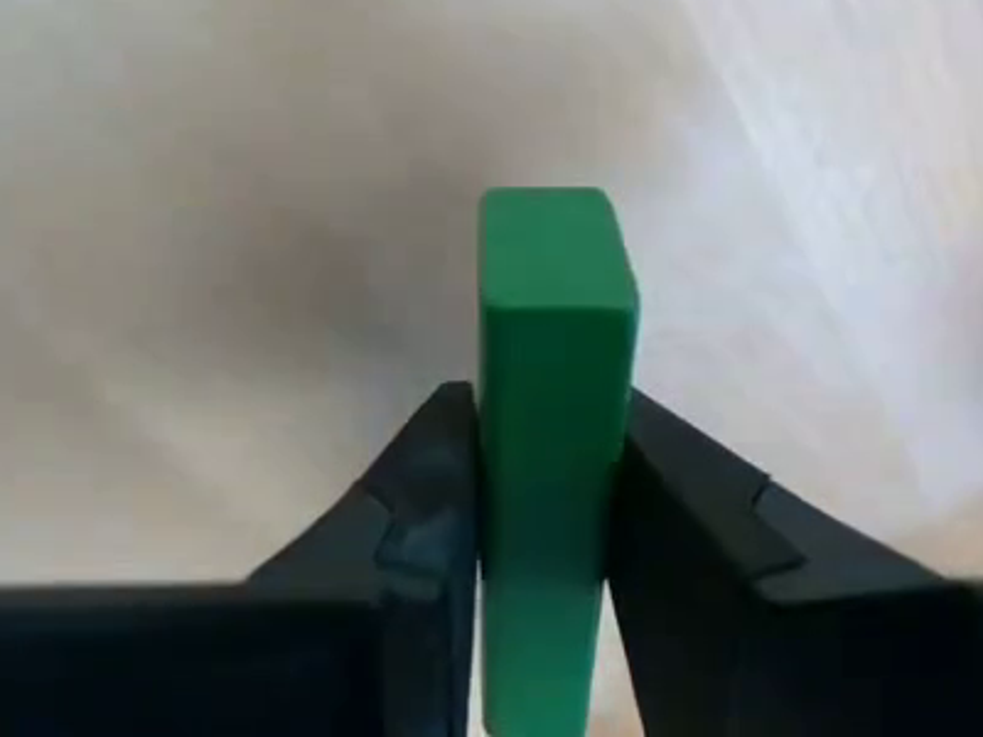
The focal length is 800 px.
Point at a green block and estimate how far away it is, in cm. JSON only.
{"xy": [559, 293], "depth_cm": 7.6}
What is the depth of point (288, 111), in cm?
10.3
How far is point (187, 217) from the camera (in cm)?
10.6
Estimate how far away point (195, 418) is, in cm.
12.1
